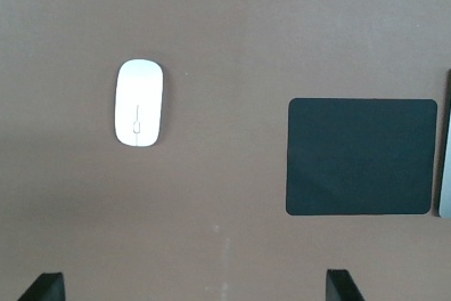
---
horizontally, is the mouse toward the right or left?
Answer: left
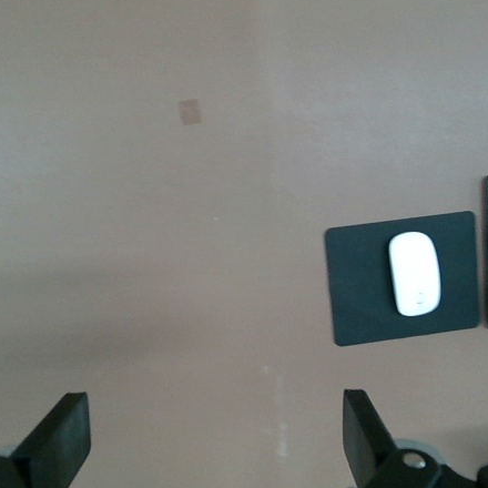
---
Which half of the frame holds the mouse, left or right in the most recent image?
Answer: right
